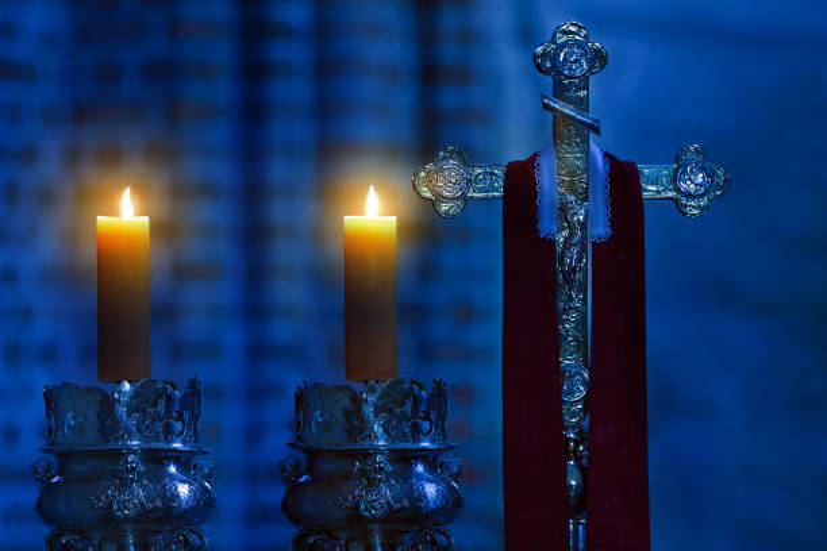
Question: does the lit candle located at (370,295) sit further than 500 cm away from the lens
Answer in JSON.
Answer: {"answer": false}

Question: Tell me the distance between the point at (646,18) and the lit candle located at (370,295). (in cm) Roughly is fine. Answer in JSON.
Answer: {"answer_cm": 59}

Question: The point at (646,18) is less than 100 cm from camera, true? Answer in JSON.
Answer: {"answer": false}

